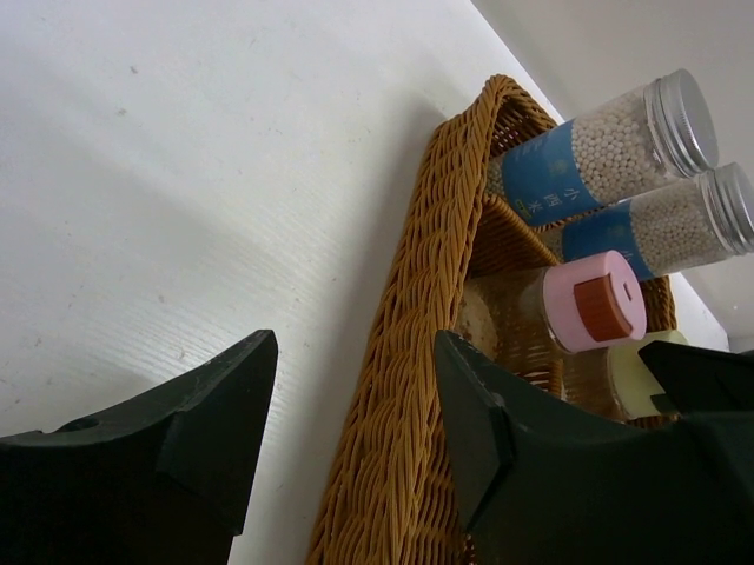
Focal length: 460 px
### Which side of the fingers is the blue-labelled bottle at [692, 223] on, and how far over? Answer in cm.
Right: 20.4 cm.

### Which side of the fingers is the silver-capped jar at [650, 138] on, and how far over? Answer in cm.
Right: 15.6 cm.

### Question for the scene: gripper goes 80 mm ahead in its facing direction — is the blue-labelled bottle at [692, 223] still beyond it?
Yes.

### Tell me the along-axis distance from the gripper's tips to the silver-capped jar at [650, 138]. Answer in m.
0.135 m.

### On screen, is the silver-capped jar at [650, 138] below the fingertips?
No.

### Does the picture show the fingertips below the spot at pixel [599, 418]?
No.

